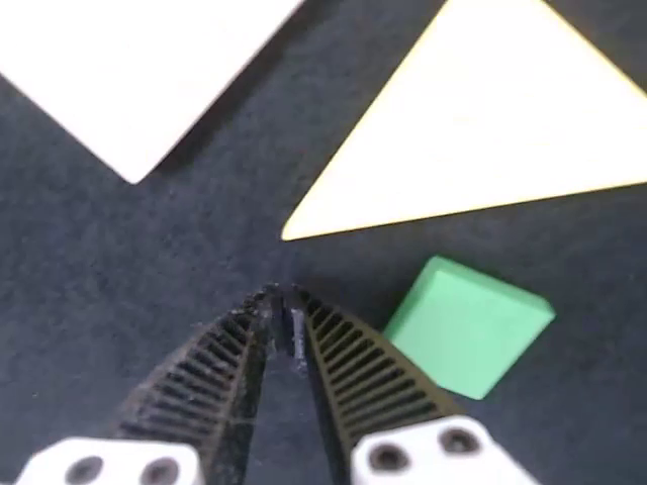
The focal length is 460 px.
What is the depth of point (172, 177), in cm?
11.8
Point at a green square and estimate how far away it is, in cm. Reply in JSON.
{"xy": [463, 323], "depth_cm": 12.4}
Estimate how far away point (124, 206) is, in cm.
12.2
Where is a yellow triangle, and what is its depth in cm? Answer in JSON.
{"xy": [501, 110], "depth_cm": 10.5}
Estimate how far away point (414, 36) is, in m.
0.10
